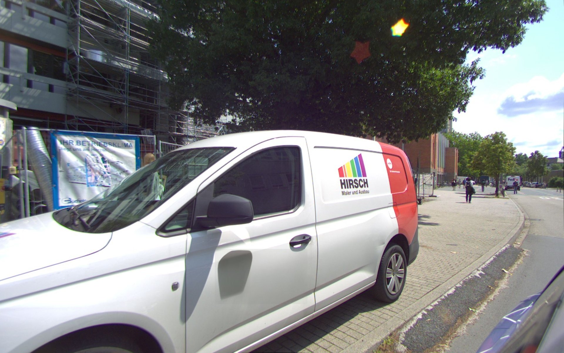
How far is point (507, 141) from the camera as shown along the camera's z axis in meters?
27.8

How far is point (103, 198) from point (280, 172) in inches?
63.0

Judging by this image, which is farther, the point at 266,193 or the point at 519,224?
the point at 519,224

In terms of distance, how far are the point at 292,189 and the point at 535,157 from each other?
3927 inches

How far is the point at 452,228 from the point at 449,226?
323 millimetres

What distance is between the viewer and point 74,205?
2.54 metres

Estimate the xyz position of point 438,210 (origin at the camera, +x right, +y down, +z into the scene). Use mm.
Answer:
(6865, 1530, 12480)

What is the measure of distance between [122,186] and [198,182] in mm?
1368

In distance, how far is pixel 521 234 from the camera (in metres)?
8.14

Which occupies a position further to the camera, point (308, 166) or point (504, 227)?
point (504, 227)

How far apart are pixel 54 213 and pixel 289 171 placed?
6.11ft

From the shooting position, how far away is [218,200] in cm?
331

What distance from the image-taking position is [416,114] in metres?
17.5

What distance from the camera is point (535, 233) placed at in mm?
8485

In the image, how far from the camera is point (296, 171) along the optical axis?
2450mm

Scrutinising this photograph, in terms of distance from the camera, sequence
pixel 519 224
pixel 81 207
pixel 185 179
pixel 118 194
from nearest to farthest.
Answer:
pixel 185 179, pixel 81 207, pixel 118 194, pixel 519 224

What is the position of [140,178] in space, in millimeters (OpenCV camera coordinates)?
(-1368, 53, 2889)

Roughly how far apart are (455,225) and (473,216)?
10.2 feet

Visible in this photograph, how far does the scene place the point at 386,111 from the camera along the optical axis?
1479 cm

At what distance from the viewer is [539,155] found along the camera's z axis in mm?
75678

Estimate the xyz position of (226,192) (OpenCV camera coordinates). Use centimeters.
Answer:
(-62, 22, 344)

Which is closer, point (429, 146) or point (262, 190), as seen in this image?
point (262, 190)

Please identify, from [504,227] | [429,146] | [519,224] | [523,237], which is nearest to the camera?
[523,237]
